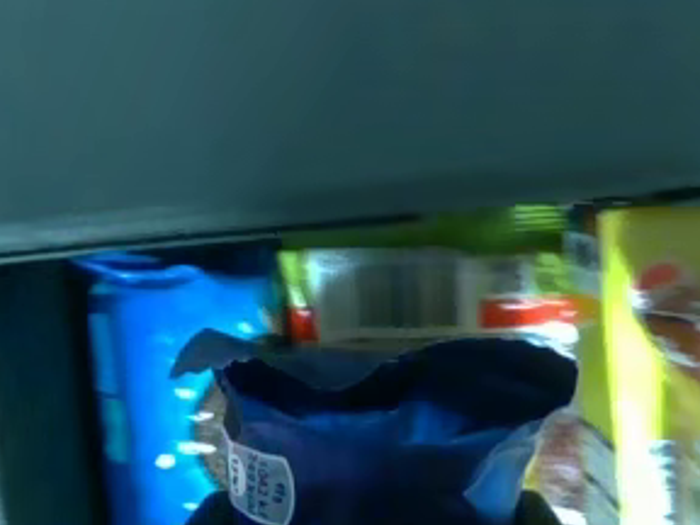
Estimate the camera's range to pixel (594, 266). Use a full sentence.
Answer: The depth of pixel (594, 266) is 6.2in.
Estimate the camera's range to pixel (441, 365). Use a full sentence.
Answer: The depth of pixel (441, 365) is 3.3in.
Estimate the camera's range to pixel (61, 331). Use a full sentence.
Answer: The depth of pixel (61, 331) is 6.3in.
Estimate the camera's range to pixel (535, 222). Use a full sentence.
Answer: The depth of pixel (535, 222) is 7.2in.
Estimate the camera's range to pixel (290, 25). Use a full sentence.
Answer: The depth of pixel (290, 25) is 5.4in.
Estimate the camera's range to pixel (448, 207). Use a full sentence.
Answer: The depth of pixel (448, 207) is 5.0in.
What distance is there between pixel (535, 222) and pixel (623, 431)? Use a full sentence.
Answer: distance from pixel (535, 222) to pixel (623, 431) is roughly 2.0in
